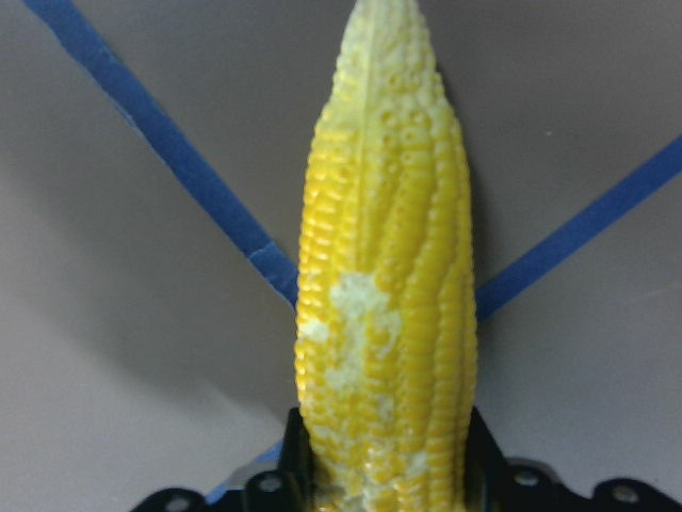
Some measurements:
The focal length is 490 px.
Can you tell how far the spot at pixel (148, 287) is from the camera?
15.7 centimetres
The spot at pixel (575, 159) and the spot at pixel (403, 347): which is further from the camera?
the spot at pixel (575, 159)
How far away does the spot at pixel (299, 472) sit from the point where this was shot?
11.4 centimetres
